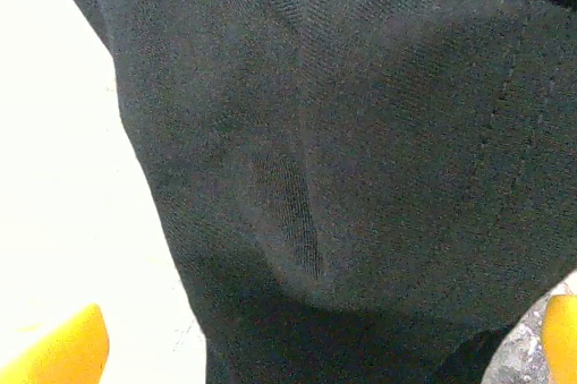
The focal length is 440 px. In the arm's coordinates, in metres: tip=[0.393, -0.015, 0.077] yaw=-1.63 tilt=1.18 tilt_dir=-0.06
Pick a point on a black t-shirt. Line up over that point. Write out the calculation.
Black t-shirt: at (387, 142)
Where the gripper would land: (325, 359)
Gap right in the image ~ 0.011 m
Gap up in the image ~ 0.015 m
Image right, in the arm's axes = (cos(yaw), sin(yaw)) = (cos(-1.63), sin(-1.63)) = (-0.059, -0.998)
Image up, in the arm's axes = (-sin(yaw), cos(yaw)) = (0.998, -0.059)
Move = gap right * image right + gap up * image up = 0.011 * (-0.059, -0.998) + 0.015 * (0.998, -0.059) = (0.014, -0.012) m
Goal = tip + move = (0.393, -0.015) + (0.014, -0.012) = (0.407, -0.027) m
Distance to move = sqrt(0.014**2 + (-0.012)**2) = 0.018 m
Lined up already (within 0.02 m)? 0.018 < 0.02, so yes
